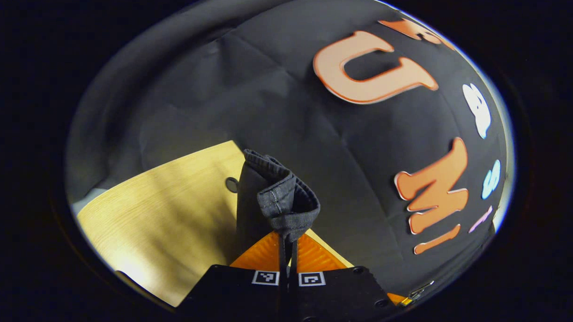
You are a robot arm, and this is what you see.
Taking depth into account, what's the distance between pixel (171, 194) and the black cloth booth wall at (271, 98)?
Around 0.426 metres.
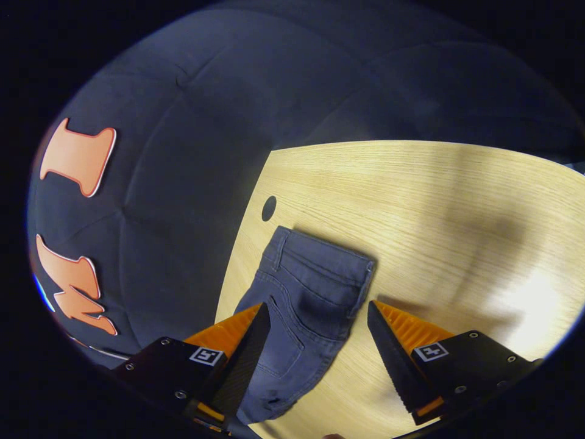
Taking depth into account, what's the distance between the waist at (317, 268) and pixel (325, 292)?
Around 0.029 metres.
